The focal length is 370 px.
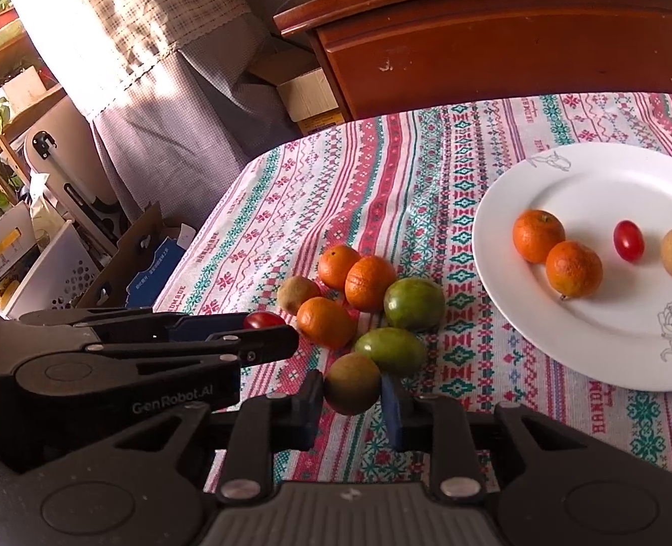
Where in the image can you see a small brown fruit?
(352, 382)

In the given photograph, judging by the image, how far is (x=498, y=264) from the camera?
0.194m

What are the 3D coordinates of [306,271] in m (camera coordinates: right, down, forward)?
(-0.021, -0.001, 0.273)

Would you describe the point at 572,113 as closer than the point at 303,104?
Yes

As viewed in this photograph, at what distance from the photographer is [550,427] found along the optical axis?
0.069 metres

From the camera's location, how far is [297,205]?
34.9cm

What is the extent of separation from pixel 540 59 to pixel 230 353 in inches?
14.53

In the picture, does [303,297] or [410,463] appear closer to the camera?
[410,463]

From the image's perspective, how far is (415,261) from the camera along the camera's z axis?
239 millimetres

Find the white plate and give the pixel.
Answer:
(606, 179)

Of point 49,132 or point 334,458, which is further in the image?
point 49,132

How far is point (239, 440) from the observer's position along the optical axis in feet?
0.236

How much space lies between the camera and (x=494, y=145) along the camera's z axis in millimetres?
291

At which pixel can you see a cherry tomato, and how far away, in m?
(628, 240), 0.160 m

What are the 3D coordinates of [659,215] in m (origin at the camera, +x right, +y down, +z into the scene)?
(0.211, -0.041, 0.174)

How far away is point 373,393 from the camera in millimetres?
135

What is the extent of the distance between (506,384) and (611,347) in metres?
0.055

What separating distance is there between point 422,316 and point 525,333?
53 millimetres

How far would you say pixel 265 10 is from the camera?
2.227ft

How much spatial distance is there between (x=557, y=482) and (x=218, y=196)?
0.639 metres
